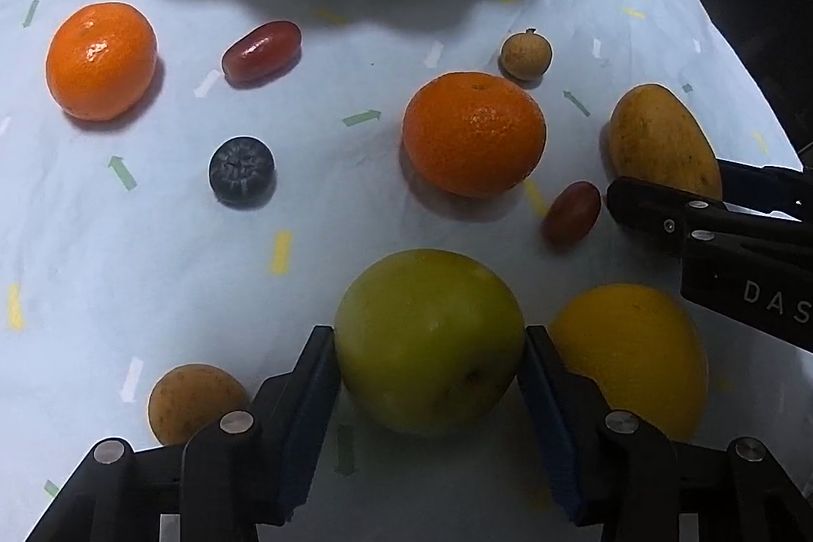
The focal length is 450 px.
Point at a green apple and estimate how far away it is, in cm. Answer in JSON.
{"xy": [427, 328], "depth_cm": 9.4}
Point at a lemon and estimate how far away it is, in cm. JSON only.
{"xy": [631, 338], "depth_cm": 10.5}
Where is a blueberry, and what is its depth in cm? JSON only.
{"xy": [243, 163], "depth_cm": 13.1}
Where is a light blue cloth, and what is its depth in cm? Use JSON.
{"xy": [88, 272], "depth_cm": 11.3}
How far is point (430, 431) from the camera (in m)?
0.10
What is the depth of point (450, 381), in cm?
9.3
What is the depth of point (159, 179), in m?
0.13
